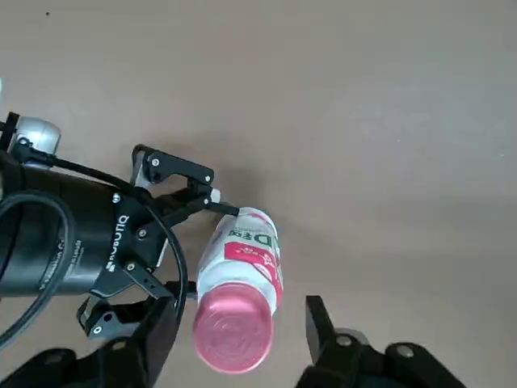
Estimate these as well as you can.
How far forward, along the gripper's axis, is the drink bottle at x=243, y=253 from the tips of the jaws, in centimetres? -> 3.6 centimetres
